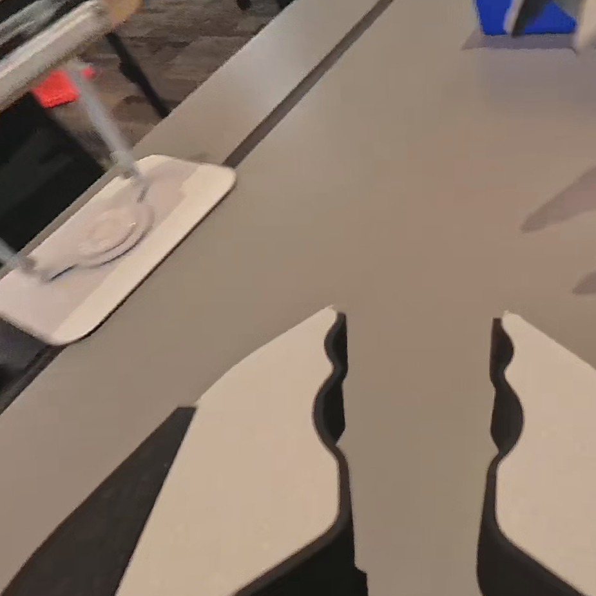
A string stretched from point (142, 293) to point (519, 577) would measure 458 millimeters.
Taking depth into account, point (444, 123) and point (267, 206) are 178 millimeters apart.
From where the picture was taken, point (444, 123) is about 477 millimeters away.
